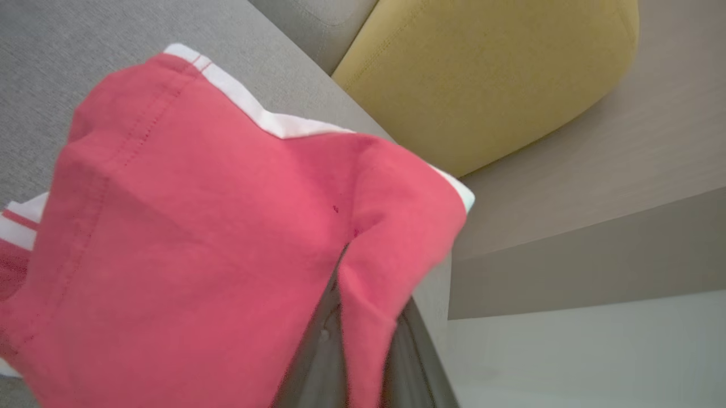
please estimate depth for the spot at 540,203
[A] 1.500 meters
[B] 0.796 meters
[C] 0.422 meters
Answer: C
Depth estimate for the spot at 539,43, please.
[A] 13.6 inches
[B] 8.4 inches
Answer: A
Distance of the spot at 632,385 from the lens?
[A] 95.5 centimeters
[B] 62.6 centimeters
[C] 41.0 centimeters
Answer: C
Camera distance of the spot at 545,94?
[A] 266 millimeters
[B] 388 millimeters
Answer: B
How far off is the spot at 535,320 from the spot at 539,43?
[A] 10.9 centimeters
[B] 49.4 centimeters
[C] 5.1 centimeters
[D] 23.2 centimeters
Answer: B
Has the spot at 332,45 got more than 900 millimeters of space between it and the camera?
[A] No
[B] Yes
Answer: A
